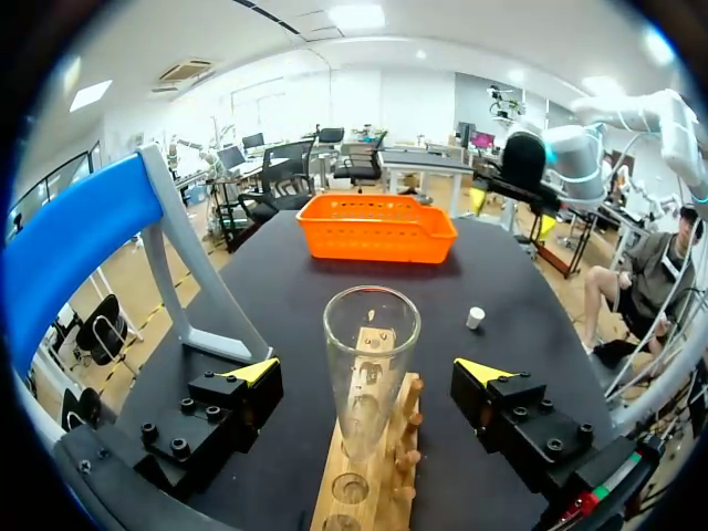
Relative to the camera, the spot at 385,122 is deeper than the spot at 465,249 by 143 inches.
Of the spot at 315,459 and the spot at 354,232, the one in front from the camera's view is the spot at 315,459.
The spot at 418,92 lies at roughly 144 inches from the camera.
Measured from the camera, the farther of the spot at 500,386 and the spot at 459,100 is the spot at 459,100.
